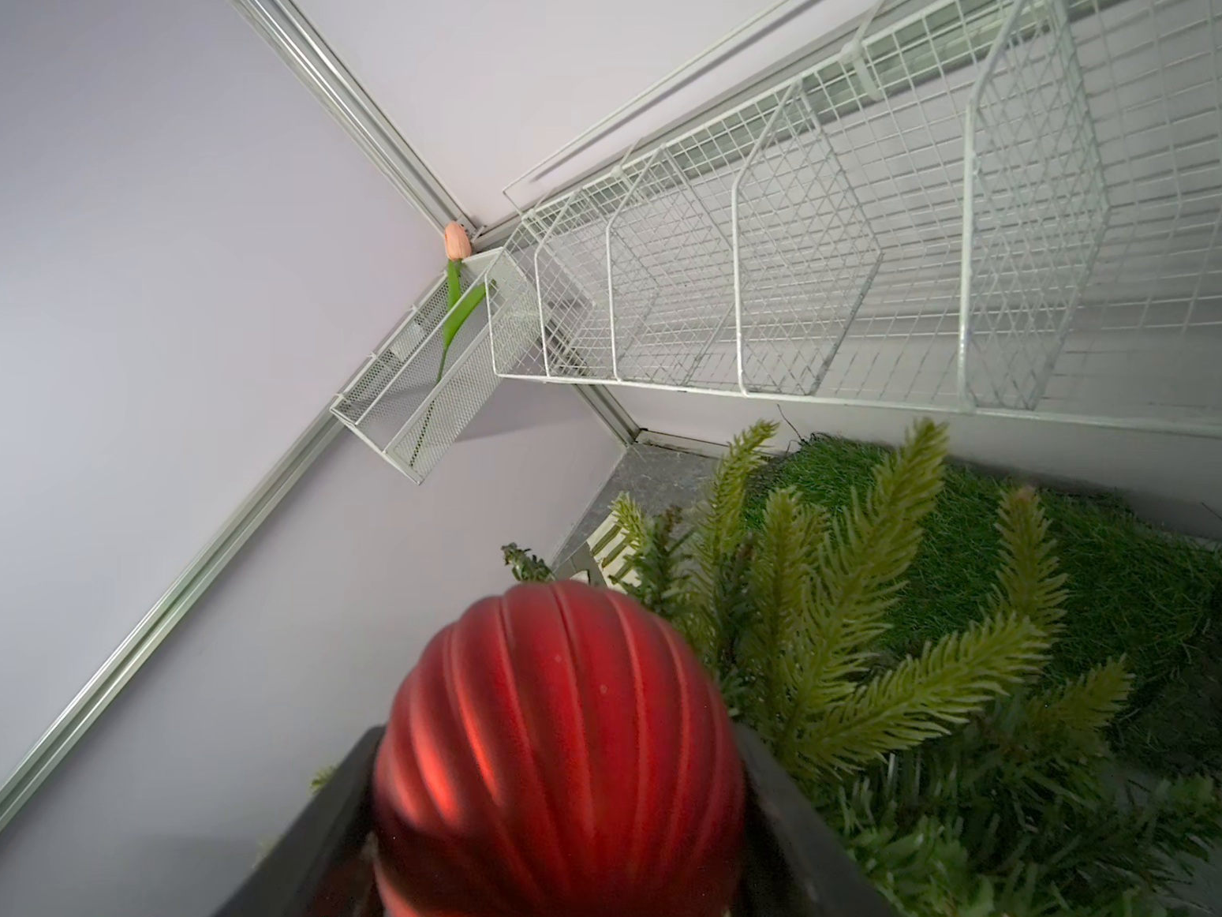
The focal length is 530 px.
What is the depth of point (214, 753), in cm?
68.0
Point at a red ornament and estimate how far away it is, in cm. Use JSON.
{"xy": [558, 780], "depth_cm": 6.3}
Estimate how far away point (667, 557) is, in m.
0.156
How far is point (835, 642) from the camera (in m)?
0.163
